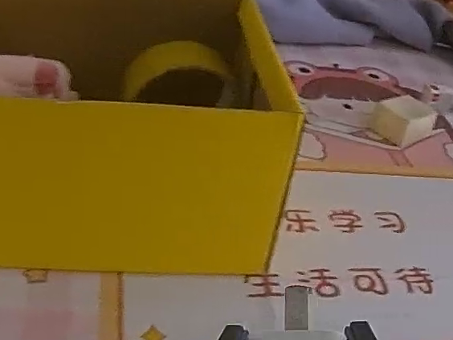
Query: Guess how far the purple cloth is from the lens.
Result: Around 73.7 centimetres.
Query: Depth reading at the yellow cardboard box at [84, 186]?
Result: Around 30.6 centimetres.
Query: 4 centimetres wide hole, the small cream box at [406, 121] pass or not
Answer yes or no.
Result: No.
Query: Now determine: the small cream box at [406, 121] or the pink plush toy, which is farther from the camera?
Result: The small cream box.
Query: Can you tell how far the yellow tape roll is from the camera?
Result: Around 42.1 centimetres.
Query: If you stretched a string from the yellow cardboard box at [84, 186] straight to the small cream box at [406, 121], how long would it be?
Result: Around 32.9 centimetres.
